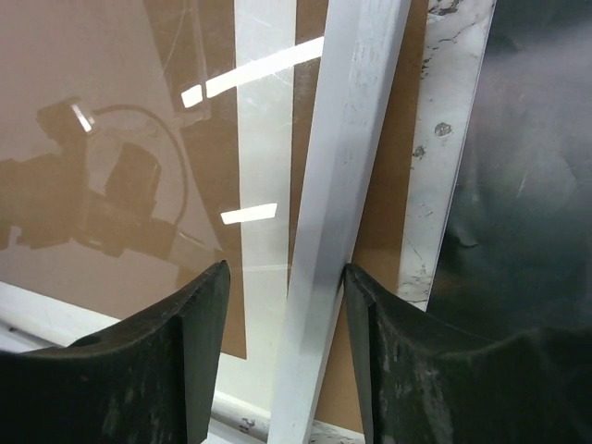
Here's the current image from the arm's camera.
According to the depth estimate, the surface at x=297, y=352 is 172 mm from the camera.
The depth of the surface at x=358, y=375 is 110 mm.
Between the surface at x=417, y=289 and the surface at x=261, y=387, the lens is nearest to the surface at x=417, y=289.
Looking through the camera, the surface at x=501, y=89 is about 122 mm away.
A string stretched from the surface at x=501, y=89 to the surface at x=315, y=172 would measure 70 mm.
